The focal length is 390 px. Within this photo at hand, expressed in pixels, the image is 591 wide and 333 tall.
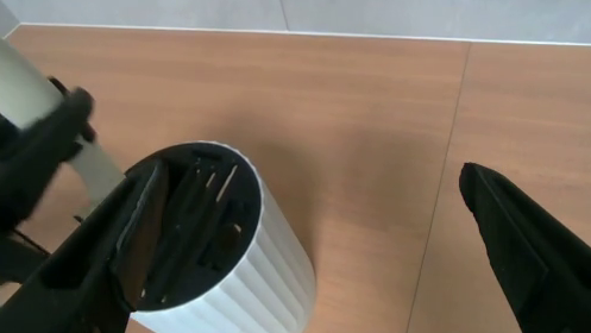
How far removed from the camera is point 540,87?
1.848 ft

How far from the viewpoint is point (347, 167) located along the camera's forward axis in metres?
0.537

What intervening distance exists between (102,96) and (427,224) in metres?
0.659

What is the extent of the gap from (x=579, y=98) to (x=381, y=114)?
268mm

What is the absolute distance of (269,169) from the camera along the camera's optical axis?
1.842 feet

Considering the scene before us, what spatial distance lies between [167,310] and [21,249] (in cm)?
9.3

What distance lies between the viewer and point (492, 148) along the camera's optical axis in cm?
51.3

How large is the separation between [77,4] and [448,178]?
2.988 feet

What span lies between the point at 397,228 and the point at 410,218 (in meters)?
0.022

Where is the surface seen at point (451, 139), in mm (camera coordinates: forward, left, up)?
(534, -213, 37)

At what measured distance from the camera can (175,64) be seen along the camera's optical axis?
79.3 centimetres

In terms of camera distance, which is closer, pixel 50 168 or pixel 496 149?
pixel 50 168

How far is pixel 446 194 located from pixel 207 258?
33.2 cm

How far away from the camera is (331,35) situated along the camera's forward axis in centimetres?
74.0

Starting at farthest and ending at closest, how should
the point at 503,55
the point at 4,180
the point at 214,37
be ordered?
the point at 214,37 → the point at 503,55 → the point at 4,180

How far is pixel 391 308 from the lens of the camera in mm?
407

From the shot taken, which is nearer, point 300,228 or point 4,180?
point 4,180

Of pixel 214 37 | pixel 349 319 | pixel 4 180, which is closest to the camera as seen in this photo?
pixel 4 180

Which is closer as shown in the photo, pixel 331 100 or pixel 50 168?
pixel 50 168

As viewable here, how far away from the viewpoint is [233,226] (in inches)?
10.92

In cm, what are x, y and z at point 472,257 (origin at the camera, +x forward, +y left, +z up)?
(42.6, -19.6, -10.1)

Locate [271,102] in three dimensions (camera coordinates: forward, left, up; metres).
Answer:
(0.657, 0.041, 0.107)

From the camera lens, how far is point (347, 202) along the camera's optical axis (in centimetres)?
50.2
